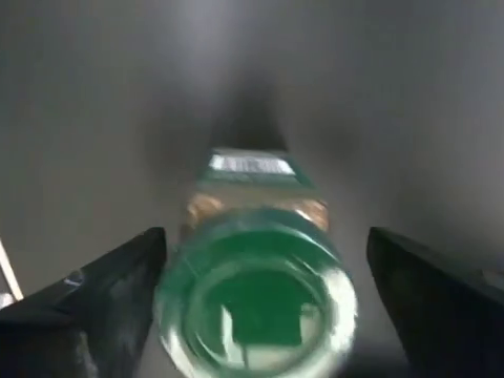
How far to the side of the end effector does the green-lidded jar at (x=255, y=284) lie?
Something like 0.008 m to the left.
